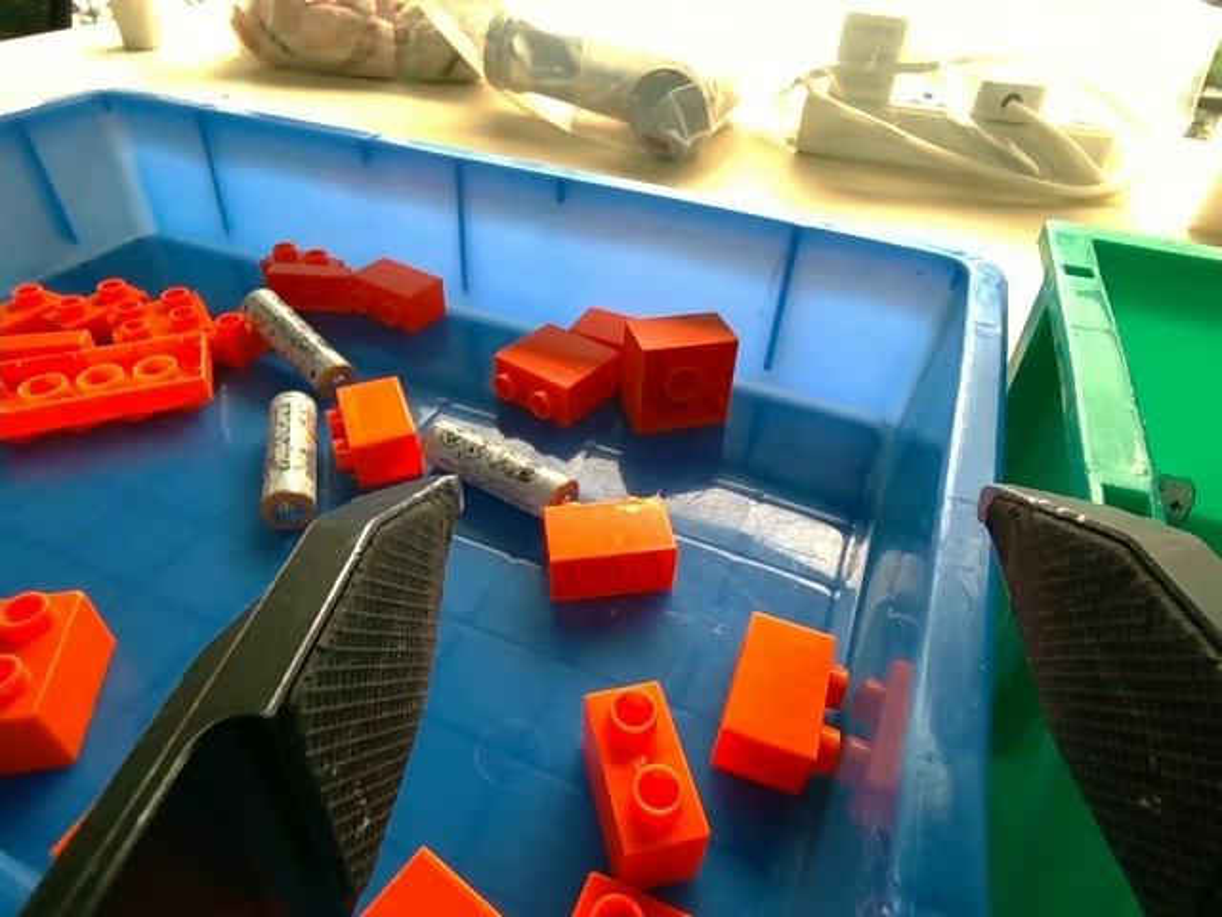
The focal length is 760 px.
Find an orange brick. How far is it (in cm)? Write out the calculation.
Position in the image: (774, 740)
Edges: (767, 784), (809, 629)
Size in the image = sqrt((809 - 767)^2 + (784 - 629)^2) = 161 px
True size: about 3.6 cm
Distance = focal length * true size / size in the image = 760 * 3.6 / 161 = 17.0 cm
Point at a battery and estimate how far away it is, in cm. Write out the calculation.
Position in the image: (503, 472)
Edges: (489, 491), (508, 450)
Size in the image = sqrt((508 - 489)^2 + (491 - 450)^2) = 45 px
True size: about 1.4 cm
Distance = focal length * true size / size in the image = 760 * 1.4 / 45 = 23.6 cm
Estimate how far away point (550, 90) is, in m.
0.526
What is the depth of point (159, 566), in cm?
20.8
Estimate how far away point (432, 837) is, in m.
0.156
